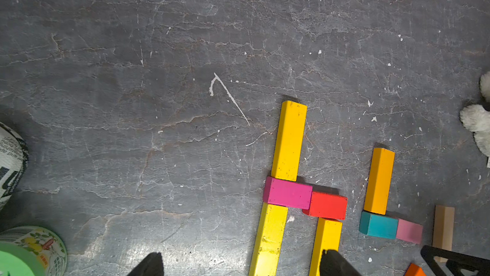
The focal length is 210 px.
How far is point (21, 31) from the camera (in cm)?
18.4
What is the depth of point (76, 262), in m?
0.196
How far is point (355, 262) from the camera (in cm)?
31.1
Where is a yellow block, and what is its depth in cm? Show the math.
Location: (383, 157)
Edge pixels: (374, 212), (385, 149)
Apparent span = sqrt((385 - 374)^2 + (212 - 149)^2) = 64 px
Physical span: about 9.0 cm
Depth = focal length * physical span / apparent span = 210 * 9.0 / 64 = 29.5 cm
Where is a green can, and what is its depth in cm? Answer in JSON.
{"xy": [3, 274], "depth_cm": 14.0}
